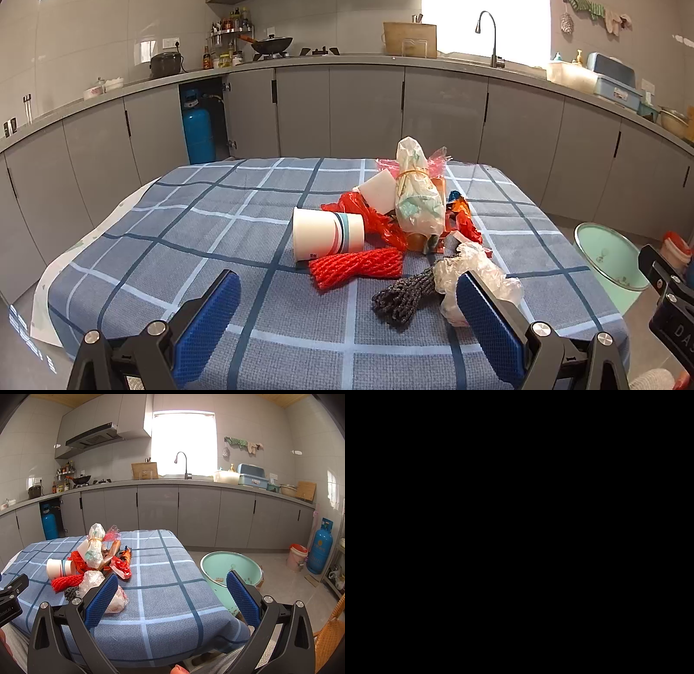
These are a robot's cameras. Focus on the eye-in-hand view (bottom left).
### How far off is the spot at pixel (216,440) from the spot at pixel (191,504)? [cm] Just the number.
114.5

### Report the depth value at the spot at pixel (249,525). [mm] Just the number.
1304

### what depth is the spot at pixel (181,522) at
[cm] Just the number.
138.8

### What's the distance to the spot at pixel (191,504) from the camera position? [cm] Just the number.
130.4

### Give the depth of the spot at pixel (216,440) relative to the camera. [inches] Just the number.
57.4

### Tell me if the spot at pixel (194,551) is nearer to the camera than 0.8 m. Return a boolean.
False

